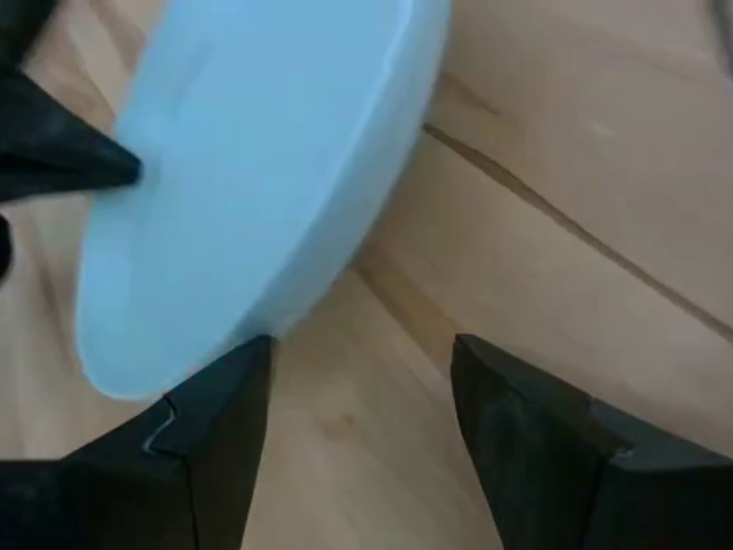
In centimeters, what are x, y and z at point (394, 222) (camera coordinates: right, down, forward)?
(0.7, -1.5, 13.9)

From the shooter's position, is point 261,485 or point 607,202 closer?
point 607,202

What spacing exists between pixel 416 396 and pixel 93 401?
148 millimetres

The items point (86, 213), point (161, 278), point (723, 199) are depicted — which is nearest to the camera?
point (723, 199)

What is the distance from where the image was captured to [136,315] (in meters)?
0.176

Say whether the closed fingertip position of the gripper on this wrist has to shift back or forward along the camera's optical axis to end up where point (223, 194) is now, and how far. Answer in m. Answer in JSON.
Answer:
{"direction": "forward", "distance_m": 0.062}

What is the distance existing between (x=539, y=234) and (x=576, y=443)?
2.34 inches

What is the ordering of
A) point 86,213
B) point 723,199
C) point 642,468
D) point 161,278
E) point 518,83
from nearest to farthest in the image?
1. point 642,468
2. point 723,199
3. point 518,83
4. point 161,278
5. point 86,213

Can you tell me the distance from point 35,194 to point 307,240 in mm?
167

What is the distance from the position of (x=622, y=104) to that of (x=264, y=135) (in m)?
0.106

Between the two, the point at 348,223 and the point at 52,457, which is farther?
the point at 52,457

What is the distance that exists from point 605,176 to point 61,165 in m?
0.196

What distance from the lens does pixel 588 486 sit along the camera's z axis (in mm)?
64

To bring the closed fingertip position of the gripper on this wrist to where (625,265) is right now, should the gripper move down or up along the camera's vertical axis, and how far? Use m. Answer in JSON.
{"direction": "up", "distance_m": 0.020}

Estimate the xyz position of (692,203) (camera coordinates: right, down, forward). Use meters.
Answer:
(0.063, -0.014, 0.100)

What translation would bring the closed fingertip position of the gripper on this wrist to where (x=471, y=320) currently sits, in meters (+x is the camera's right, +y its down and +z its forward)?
(0.022, -0.007, 0.009)

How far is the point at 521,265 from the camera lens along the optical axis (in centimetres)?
11.6

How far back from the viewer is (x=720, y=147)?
0.329 ft

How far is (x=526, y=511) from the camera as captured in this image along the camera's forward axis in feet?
0.259

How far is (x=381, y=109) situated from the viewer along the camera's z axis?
0.301 ft

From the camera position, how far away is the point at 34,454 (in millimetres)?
212

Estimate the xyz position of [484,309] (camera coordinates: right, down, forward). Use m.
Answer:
(0.027, 0.008, 0.118)

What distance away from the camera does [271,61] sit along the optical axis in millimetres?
174

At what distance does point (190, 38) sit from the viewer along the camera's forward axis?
0.667 feet

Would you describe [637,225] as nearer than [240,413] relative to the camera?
No

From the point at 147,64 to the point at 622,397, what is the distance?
22.1 cm

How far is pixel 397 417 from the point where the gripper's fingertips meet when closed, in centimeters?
2.2
